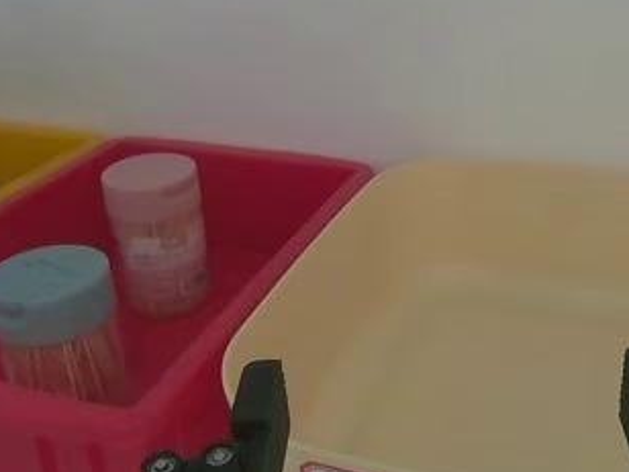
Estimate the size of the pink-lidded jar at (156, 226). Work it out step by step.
Actual span ≈ 9.0 cm
Edge pixels: (146, 153), (169, 313)
Span in pixels = √((169 − 146)² + (313 − 153)²) = 162 px
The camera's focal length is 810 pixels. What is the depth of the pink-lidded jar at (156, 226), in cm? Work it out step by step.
Depth = focal length × actual span ÷ span in pixels = 810 × 9.0 ÷ 162 = 45.0 cm
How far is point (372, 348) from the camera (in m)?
0.421
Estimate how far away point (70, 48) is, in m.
0.518
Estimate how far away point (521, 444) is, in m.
0.367
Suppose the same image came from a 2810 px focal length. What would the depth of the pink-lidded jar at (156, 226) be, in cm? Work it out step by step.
Depth = focal length × actual span ÷ span in pixels = 2810 × 9.0 ÷ 162 = 156.1 cm
